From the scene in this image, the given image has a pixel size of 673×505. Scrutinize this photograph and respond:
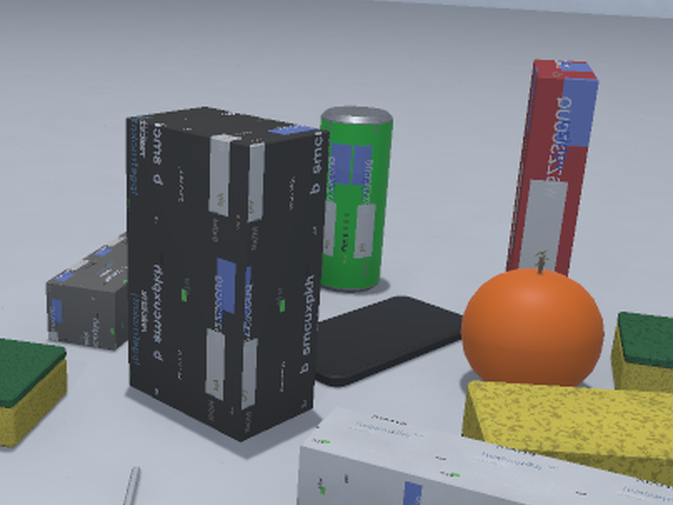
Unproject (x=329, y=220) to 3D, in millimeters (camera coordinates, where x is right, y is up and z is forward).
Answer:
(-6, 23, 732)

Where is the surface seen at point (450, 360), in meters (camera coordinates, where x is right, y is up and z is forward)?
(0.073, -0.070, 0.639)

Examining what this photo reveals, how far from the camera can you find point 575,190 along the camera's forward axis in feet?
2.09

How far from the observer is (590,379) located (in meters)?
0.63

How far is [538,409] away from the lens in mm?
496

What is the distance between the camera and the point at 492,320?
565 millimetres

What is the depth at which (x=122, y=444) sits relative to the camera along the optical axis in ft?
1.65

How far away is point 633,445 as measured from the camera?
46.7 centimetres

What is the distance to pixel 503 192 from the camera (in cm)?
108.0

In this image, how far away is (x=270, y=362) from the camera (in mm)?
517

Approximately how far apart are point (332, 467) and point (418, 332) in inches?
9.16

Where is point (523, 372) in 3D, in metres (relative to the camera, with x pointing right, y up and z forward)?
(0.104, -0.068, 0.560)

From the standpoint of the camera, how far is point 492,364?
56.8cm
